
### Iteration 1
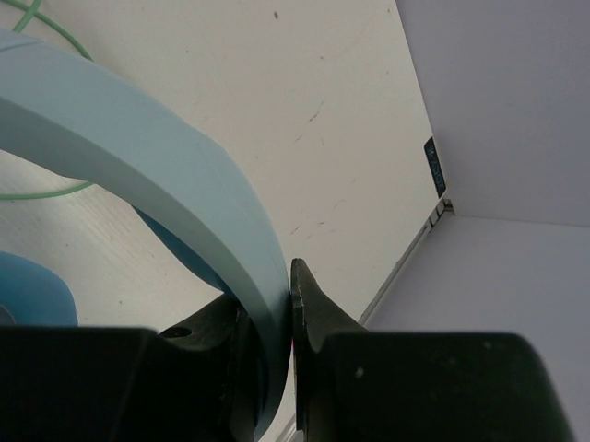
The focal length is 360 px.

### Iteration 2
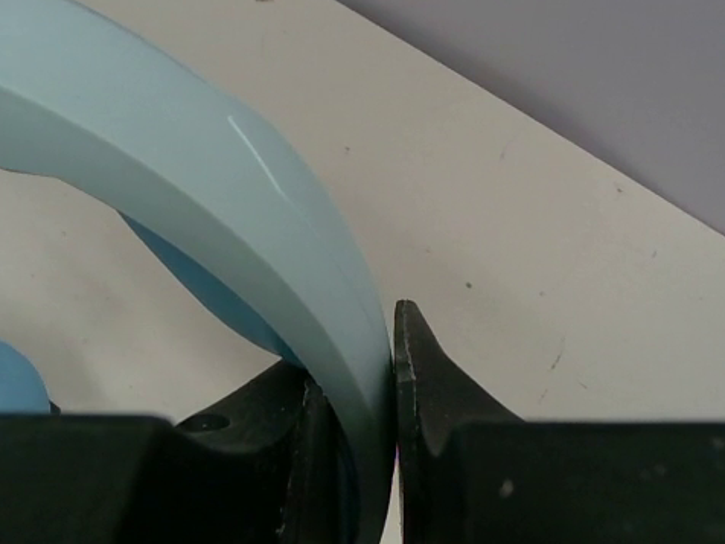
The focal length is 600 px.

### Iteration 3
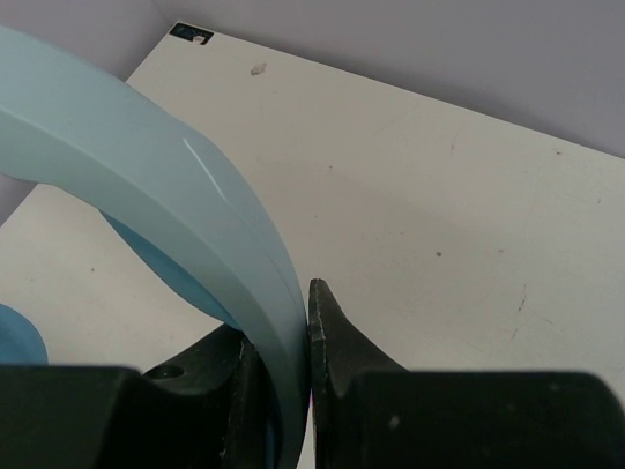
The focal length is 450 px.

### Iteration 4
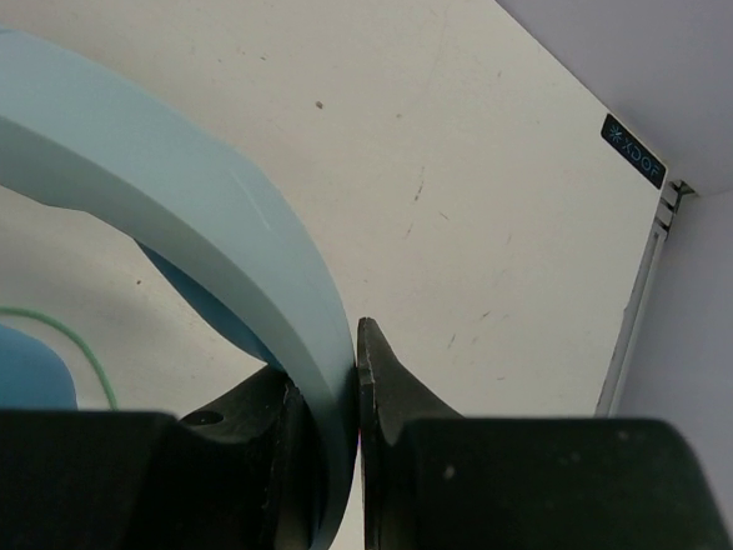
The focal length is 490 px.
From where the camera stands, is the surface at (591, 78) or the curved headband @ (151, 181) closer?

The curved headband @ (151, 181)

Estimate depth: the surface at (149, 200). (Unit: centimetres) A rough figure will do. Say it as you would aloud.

Seven centimetres

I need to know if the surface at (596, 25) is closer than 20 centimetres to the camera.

No

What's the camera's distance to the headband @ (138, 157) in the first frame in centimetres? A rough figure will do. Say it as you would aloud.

Seven centimetres

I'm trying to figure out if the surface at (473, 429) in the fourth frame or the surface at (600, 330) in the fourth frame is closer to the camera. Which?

The surface at (473, 429) in the fourth frame

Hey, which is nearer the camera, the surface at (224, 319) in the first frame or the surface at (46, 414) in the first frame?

The surface at (46, 414) in the first frame

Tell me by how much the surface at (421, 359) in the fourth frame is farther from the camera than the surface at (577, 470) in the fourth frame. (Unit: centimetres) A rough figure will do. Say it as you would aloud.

Thirty-eight centimetres

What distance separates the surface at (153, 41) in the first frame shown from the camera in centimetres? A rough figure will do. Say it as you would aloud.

Twenty-nine centimetres

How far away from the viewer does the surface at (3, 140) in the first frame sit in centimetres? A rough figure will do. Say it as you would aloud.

Six centimetres

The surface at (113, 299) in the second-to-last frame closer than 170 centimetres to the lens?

Yes

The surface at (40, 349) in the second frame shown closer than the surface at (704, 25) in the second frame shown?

No

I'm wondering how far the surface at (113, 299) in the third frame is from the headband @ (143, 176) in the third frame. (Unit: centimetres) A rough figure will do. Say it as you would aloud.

Sixty-eight centimetres

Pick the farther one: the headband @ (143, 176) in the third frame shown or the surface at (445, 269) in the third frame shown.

The surface at (445, 269) in the third frame shown

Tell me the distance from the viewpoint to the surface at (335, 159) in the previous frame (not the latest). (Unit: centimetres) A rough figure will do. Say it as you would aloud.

Sixty-eight centimetres

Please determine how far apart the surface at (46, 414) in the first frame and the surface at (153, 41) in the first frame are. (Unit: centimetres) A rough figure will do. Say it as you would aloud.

Thirty-three centimetres

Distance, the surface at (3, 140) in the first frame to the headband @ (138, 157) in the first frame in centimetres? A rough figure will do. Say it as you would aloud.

Two centimetres

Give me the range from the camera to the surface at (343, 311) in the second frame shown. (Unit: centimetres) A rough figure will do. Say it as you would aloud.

Nine centimetres

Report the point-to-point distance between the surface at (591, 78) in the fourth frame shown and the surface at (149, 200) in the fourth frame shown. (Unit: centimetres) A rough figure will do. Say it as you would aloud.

Fifty-eight centimetres

